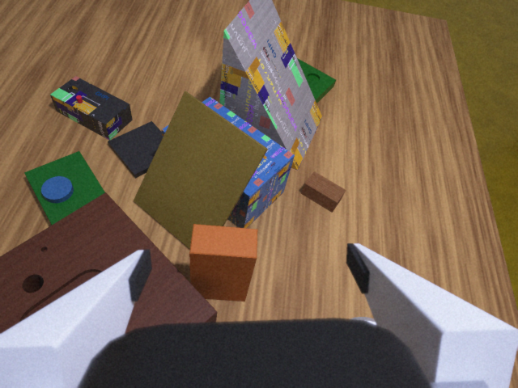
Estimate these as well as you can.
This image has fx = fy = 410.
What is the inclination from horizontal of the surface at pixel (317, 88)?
approx. 0°

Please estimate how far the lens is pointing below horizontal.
approx. 55°

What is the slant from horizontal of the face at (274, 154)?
approx. 0°

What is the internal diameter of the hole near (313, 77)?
approx. 1.9 centimeters

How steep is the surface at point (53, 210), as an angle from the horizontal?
approx. 0°

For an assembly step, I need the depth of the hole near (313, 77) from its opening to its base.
approx. 0.4 centimeters

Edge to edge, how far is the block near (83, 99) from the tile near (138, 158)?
approx. 0.7 centimeters

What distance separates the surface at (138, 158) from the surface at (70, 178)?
approx. 8.0 centimeters

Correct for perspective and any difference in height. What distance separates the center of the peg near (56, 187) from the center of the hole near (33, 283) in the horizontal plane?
approx. 12.5 centimeters

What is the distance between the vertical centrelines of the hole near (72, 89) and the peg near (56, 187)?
approx. 14.9 centimeters

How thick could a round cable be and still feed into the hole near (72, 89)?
approx. 1.2 centimeters

